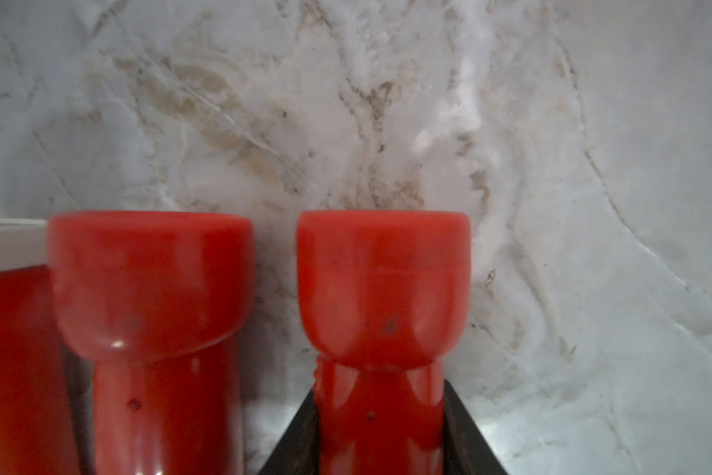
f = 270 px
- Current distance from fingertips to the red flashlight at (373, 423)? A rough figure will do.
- 3cm
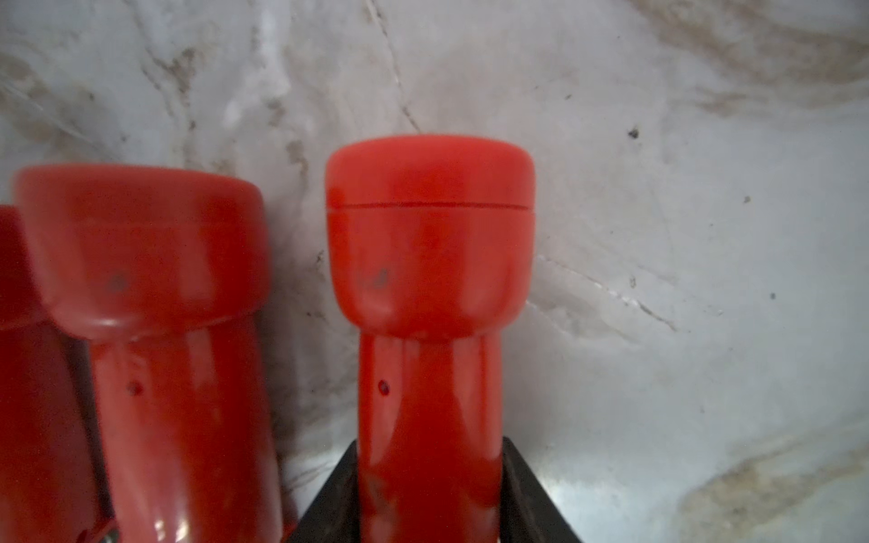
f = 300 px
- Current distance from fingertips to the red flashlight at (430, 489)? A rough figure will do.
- 3cm
